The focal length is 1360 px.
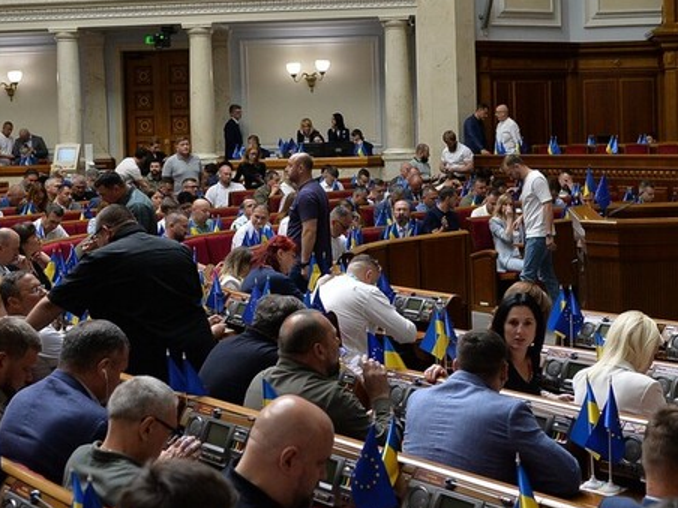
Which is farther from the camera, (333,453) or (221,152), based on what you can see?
(221,152)

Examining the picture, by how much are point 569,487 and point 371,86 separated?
1894 cm

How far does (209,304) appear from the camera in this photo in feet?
27.6

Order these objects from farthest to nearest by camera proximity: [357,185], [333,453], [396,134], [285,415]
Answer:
[396,134]
[357,185]
[333,453]
[285,415]

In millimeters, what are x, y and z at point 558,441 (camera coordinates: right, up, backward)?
(819, -699, -5104)

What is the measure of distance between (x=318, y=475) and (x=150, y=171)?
1493cm

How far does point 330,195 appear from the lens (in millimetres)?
16180

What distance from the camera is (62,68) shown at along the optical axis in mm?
21621

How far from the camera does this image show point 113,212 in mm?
6581

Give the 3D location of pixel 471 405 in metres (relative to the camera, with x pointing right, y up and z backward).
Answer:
(0.44, -0.50, -4.53)

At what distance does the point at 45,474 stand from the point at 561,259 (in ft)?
32.4

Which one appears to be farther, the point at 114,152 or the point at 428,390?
the point at 114,152

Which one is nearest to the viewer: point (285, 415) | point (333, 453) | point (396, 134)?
point (285, 415)

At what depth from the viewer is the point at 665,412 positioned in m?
3.49

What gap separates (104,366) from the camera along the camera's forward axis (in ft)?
15.8

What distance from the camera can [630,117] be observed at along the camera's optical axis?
72.9 feet

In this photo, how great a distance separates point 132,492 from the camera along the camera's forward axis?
258cm

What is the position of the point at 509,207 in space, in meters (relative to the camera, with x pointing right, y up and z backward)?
(1.55, 0.42, -12.46)

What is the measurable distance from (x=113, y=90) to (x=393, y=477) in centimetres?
2029

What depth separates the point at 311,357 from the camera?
197 inches

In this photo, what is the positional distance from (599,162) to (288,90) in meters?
6.80

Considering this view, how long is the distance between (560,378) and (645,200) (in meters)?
10.1

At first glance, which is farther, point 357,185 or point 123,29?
point 123,29
